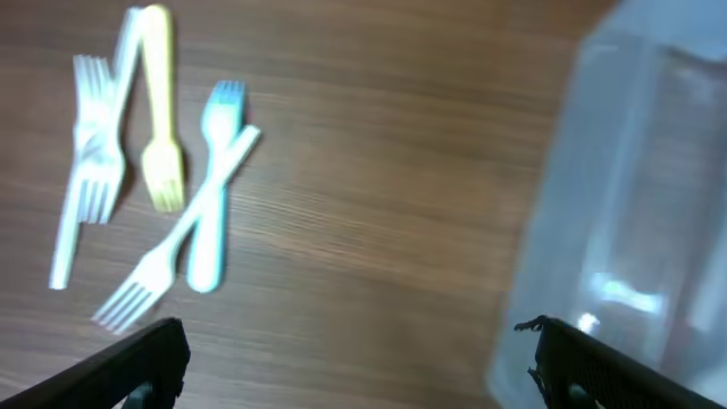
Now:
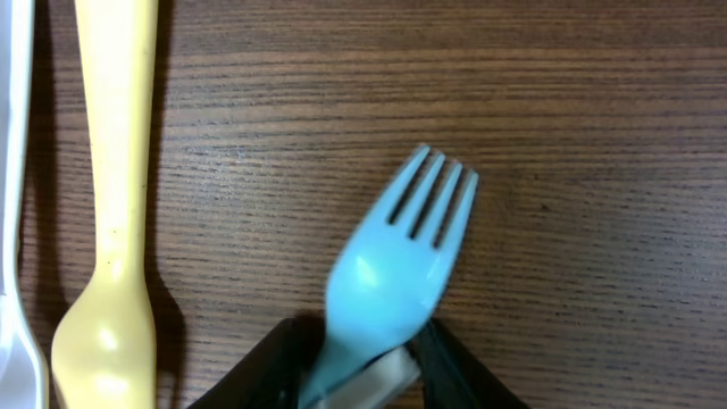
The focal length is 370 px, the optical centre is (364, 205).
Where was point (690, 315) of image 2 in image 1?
[352, 178]
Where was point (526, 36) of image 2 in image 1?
[309, 76]
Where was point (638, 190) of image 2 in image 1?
[340, 132]
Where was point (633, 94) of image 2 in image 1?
[342, 100]
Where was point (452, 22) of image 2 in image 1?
[284, 68]
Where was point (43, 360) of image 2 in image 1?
[119, 158]
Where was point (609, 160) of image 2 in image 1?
[331, 121]
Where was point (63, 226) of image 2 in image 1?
[133, 117]
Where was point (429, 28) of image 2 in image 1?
[276, 69]
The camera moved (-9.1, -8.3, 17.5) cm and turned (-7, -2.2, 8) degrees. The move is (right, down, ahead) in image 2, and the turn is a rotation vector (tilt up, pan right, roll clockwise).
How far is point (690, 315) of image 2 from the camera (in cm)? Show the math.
Match in image 1: (352, 178)
Lens distortion: small
Corrected for the turn = (352, 178) rotated by (7, 2.2, -8) degrees = (359, 133)
Shift in x = 359 - 690 = -331 px
Pixels from centre = 359 - 364 = -5 px
Depth = (focal length · move right - pixels from centre · move ahead) / shift = (370 · (-9.1) - (-5) · 17.5) / (-331) = (-3367 - (-87.5)) / (-331) = -3279.5 / (-331) = 9.9 cm
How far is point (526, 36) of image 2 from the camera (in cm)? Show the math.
Match in image 1: (309, 76)
Lens distortion: small
Corrected for the turn = (309, 76) rotated by (7, 2.2, -8) degrees = (300, 32)
Shift in x = 300 - 526 = -226 px
Pixels from centre = 300 - 364 = -64 px
Depth = (focal length · move right - pixels from centre · move ahead) / shift = (370 · (-9.1) - (-64) · 17.5) / (-226) = (-3367 - (-1120)) / (-226) = -2247 / (-226) = 9.9 cm
